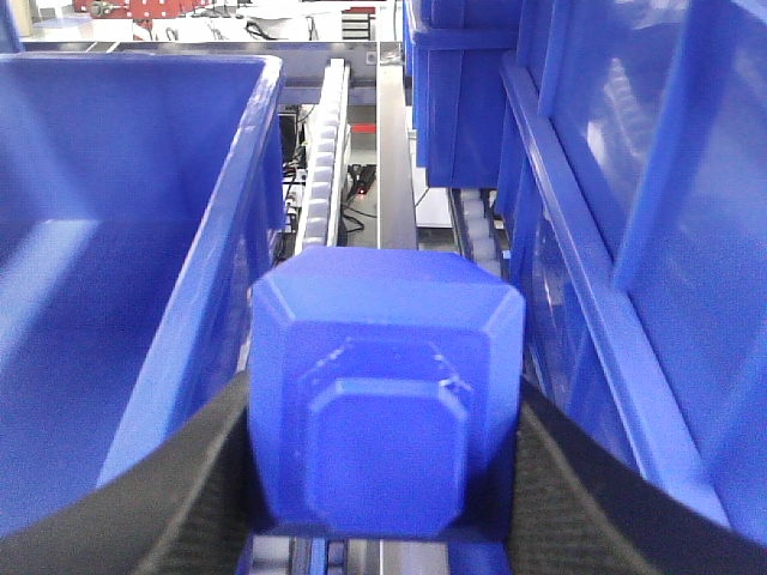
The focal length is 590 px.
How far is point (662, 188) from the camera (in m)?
0.247
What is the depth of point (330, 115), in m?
0.840
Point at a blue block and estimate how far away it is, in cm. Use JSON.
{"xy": [385, 356], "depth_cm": 8.9}
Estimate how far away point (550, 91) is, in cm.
43.2
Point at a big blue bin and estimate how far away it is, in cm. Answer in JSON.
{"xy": [459, 41], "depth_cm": 54.9}
